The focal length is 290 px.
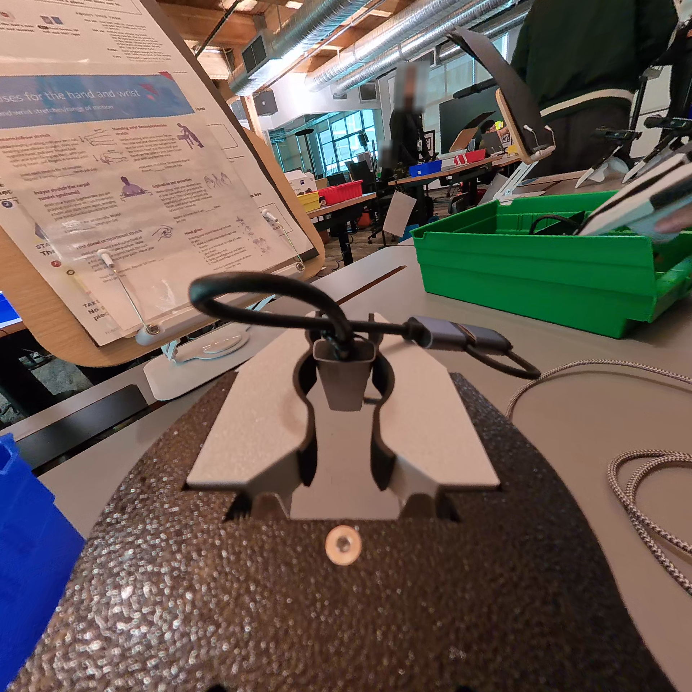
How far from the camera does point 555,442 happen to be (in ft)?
0.68

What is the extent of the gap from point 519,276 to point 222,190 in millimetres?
381

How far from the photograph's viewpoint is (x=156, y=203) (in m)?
0.33

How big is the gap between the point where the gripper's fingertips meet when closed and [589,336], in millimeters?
292

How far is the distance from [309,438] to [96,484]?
31.2cm

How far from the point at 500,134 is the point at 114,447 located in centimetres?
481.3

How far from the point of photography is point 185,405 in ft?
1.15

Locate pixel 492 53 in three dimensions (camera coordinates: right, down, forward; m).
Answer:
(0.471, -0.943, 0.935)

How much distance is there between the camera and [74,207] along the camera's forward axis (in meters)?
0.28

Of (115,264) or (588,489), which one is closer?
(588,489)

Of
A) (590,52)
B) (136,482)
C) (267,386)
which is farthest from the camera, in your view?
(590,52)

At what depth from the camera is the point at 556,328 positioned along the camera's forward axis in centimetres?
32.5

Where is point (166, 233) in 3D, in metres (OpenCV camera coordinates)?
(-0.200, -0.126, 0.325)

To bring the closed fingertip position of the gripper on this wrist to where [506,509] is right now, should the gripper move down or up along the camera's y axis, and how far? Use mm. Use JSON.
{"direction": "down", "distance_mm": 48}

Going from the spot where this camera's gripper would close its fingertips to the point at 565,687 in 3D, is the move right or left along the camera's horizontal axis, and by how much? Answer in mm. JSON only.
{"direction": "right", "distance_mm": 28}

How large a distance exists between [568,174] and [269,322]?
5.703ft

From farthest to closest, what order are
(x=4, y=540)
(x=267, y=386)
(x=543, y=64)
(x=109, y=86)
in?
(x=543, y=64) → (x=109, y=86) → (x=4, y=540) → (x=267, y=386)

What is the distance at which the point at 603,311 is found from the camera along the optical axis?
0.28 metres

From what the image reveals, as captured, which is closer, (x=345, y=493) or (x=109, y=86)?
(x=345, y=493)

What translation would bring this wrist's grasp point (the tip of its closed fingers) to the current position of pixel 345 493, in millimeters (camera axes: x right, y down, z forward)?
(0, 121, 56)

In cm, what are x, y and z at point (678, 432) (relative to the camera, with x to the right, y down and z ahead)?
(22.4, 5.8, 19.6)

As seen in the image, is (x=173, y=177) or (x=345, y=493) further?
(x=173, y=177)

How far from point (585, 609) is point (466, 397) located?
0.05 m

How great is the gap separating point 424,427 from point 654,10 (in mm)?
1566

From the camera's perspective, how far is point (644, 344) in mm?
274

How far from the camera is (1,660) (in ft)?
0.40

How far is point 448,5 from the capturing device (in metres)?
4.43
